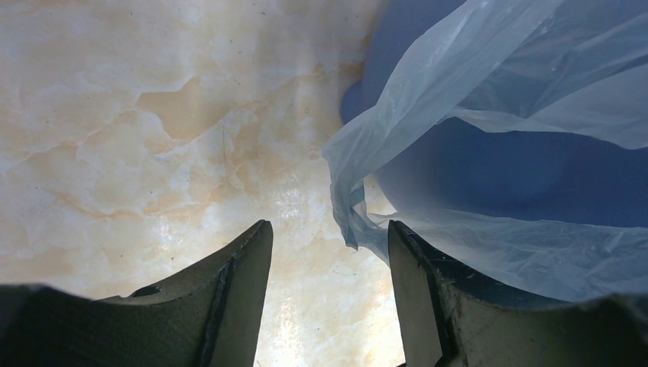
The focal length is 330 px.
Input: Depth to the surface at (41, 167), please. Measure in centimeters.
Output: About 14.5 cm.
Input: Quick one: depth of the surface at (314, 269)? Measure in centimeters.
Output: About 23.8 cm.
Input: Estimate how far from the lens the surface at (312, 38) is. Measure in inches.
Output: About 7.5 in.
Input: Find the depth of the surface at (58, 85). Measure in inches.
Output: About 5.5 in.
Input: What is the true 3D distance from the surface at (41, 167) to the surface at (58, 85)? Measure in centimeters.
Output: About 3.7 cm.
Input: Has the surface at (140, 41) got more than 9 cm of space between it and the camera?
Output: Yep.
